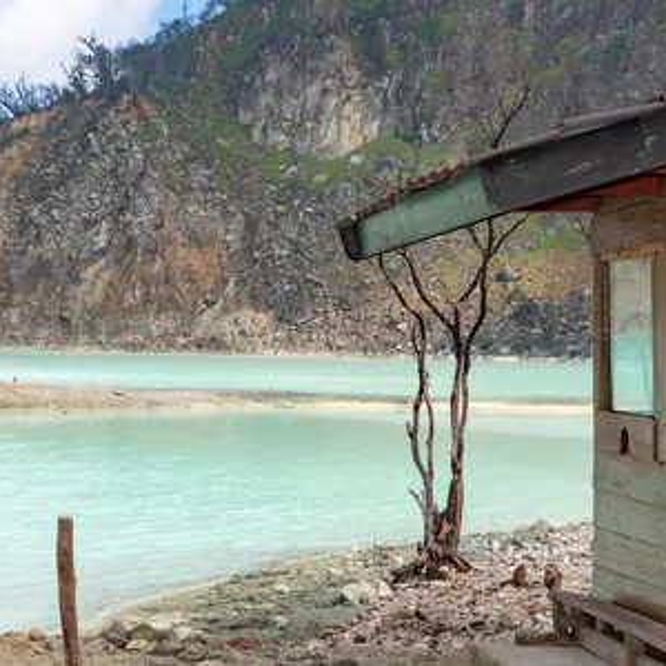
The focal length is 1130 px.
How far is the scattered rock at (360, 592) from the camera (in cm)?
1021.1
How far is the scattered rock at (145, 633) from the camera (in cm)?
873.4
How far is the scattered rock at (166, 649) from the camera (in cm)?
827.3
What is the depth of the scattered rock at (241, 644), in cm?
861.7
